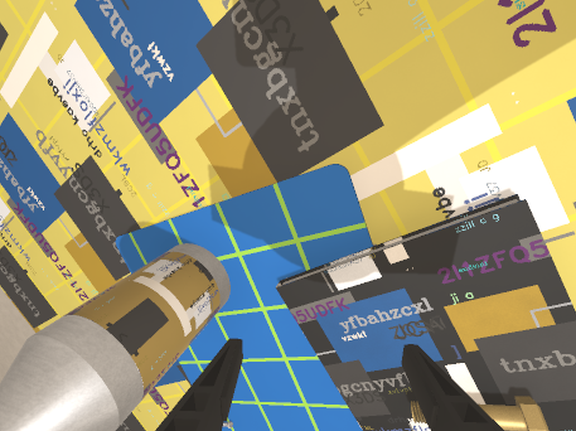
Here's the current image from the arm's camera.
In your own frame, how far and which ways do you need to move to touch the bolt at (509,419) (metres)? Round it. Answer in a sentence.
In the tool frame, the bolt at (509,419) is offset from the fingertips by 0.11 m to the right, 0.07 m down and 0.03 m forward.
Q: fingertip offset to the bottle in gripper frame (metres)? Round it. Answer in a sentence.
I can touch the bottle with my fingertips by moving 0.10 m to the left, 0.02 m down and 0.01 m forward.
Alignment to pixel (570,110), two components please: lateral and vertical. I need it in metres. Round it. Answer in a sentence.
To point right at pixel (570,110), I need to shift 0.11 m to the right and 0.10 m up.
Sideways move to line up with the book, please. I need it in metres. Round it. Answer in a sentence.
The lateral offset of the book from the gripper fingertips is 0.08 m to the right.
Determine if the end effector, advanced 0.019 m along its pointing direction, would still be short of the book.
yes
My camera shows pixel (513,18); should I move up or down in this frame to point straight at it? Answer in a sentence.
Per the wrist feed, pointing the jaws at pixel (513,18) needs a move up.
